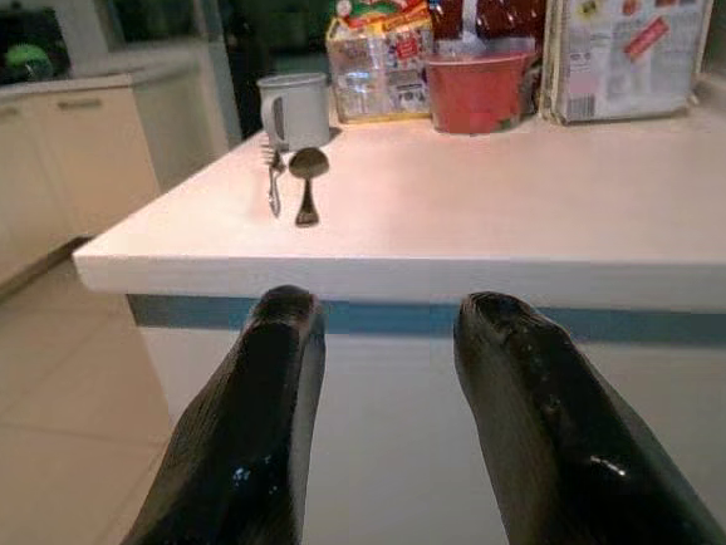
Looking at this photo, what's the depth of the surface at (358, 317)? Roughly is fine.
Approx. 15 in
Looking at this photo, would you say the surface at (495, 124) is nearer to the camera than the surface at (81, 255)? Answer yes or no.
No
I'd like the distance from the camera to the silver fork near (271, 181). Roughly is fine.
Approx. 19 in
Relative to the camera, is the surface at (530, 172) farther off than the surface at (590, 382)? Answer yes or no.
Yes
Depth to the surface at (465, 224), please. Roughly is fine.
Approx. 15 in
What distance is the surface at (202, 314) from the camera at? Roughly is fine.
Approx. 16 in
Using depth, how far is the surface at (495, 124) from the surface at (530, 172)? Roughly is fine.
Approx. 6 in
